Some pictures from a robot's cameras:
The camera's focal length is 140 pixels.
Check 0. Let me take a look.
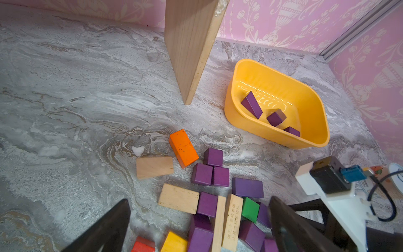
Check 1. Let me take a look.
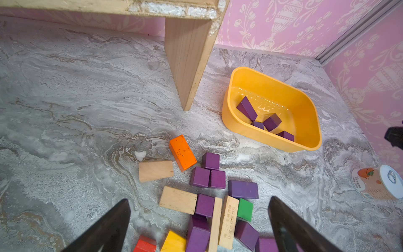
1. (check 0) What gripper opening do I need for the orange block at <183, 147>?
about 0.035 meters
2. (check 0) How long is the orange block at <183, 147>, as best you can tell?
about 0.060 meters
